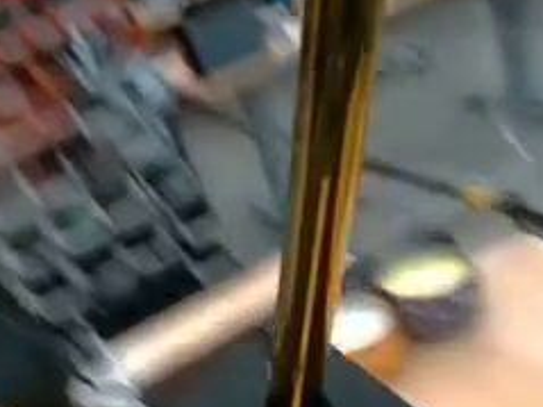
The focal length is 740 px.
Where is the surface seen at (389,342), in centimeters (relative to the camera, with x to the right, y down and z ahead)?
(6.7, 8.0, 42.6)

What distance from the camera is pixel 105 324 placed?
7.632 ft

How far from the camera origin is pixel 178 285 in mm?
2420

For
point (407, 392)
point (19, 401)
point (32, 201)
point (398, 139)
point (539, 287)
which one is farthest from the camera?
point (398, 139)

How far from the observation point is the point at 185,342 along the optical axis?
0.804 m

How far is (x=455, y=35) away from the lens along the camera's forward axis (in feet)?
15.073

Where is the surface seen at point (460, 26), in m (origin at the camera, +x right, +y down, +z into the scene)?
(1.144, -1.084, 4.727)

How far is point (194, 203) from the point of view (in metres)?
2.415

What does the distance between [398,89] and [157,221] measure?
2147mm

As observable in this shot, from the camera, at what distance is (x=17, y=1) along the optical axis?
2.124m

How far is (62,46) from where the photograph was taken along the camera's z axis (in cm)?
217.9

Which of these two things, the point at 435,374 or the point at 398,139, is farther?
the point at 398,139

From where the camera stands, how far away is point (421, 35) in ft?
15.830

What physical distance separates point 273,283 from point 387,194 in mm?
2208

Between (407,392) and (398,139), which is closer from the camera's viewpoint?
(407,392)

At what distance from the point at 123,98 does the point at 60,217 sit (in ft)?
1.361

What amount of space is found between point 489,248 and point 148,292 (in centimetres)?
194.9

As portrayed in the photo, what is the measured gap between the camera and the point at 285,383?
8.7 cm

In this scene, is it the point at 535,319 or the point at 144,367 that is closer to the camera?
the point at 535,319

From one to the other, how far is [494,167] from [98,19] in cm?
159.7

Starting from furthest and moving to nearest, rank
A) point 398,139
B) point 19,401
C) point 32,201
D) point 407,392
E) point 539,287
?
point 398,139, point 32,201, point 19,401, point 539,287, point 407,392

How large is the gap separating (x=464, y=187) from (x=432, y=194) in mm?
121

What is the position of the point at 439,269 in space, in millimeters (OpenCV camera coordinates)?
(102, 41, 462)
